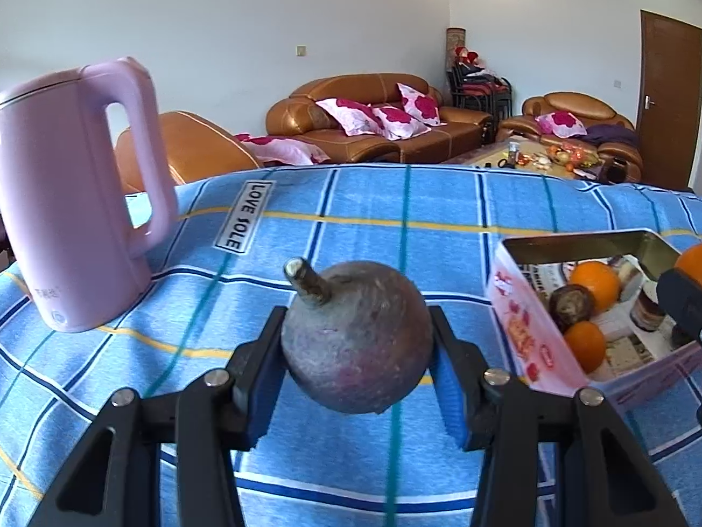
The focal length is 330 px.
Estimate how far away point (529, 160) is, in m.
1.646
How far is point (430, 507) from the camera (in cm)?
11.0
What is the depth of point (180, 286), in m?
0.260
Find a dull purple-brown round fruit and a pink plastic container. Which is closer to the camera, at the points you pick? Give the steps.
Dull purple-brown round fruit: at (358, 323), depth: about 8.3 cm
Pink plastic container: at (547, 361), depth: about 15.3 cm
Compare the depths: 8.3 < 15.3
Closer to the camera: dull purple-brown round fruit
